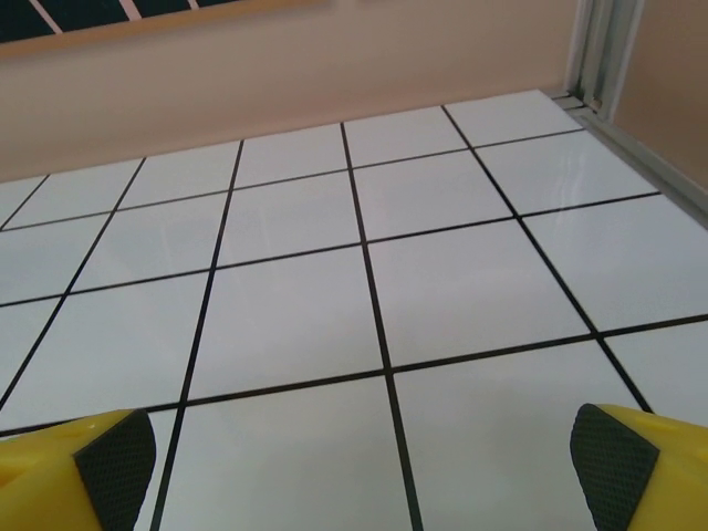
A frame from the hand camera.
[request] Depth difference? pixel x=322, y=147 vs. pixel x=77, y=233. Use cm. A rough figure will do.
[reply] 5cm
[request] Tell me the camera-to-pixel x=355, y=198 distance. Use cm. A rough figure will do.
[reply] 32cm
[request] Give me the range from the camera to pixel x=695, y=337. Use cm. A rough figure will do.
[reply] 20cm
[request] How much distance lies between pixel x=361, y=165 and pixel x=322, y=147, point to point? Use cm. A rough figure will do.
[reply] 5cm
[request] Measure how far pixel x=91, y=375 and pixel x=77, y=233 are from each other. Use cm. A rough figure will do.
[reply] 16cm
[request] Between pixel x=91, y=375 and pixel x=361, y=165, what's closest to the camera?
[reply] pixel x=91, y=375
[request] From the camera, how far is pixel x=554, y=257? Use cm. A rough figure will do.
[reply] 25cm
